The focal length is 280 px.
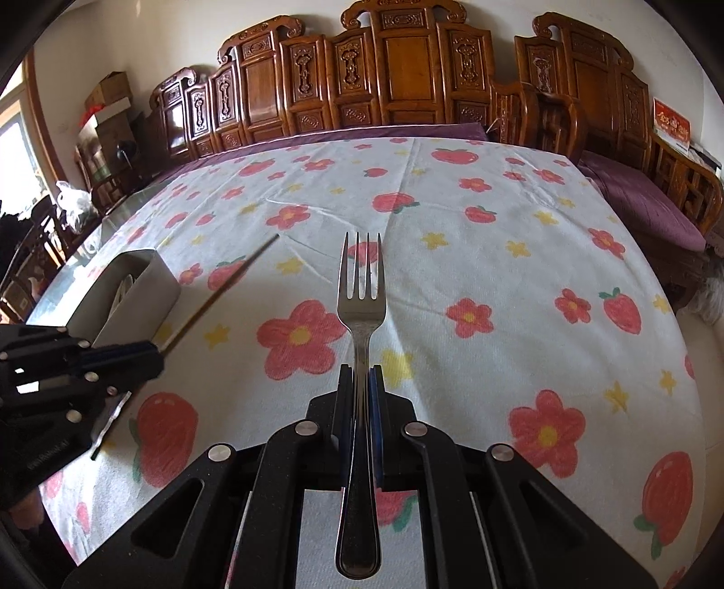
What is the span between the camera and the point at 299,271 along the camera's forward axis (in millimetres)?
250

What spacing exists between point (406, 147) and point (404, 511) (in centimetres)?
52.0

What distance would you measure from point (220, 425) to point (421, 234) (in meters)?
0.24

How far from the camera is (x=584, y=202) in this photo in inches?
10.98

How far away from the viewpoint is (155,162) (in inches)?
54.55

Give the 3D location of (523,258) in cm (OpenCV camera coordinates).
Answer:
(14.9, -4.3, 22.2)

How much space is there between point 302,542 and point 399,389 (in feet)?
0.36

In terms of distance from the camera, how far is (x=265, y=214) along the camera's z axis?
0.34 metres

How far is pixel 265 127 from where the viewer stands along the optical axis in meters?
1.13

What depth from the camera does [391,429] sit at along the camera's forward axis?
0.08 metres

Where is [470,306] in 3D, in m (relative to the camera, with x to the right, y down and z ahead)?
(0.082, 0.000, 0.197)

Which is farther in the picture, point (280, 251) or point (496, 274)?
point (280, 251)

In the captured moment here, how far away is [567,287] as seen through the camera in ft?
0.63

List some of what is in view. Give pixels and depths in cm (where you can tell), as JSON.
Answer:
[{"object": "tablecloth", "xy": [497, 253], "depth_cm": 23.0}, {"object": "purple-cushioned bench", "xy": [642, 204]}, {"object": "utensil box", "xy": [131, 290], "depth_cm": 19.4}, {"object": "silver fork", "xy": [362, 310], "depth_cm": 15.4}, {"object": "chopstick", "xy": [221, 289], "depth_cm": 25.2}]

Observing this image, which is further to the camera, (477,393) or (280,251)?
(280,251)

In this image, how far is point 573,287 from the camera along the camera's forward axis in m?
0.19

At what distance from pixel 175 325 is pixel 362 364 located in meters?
0.21

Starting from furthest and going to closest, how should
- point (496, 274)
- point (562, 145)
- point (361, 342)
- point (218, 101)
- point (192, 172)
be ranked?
point (218, 101) → point (192, 172) → point (562, 145) → point (496, 274) → point (361, 342)
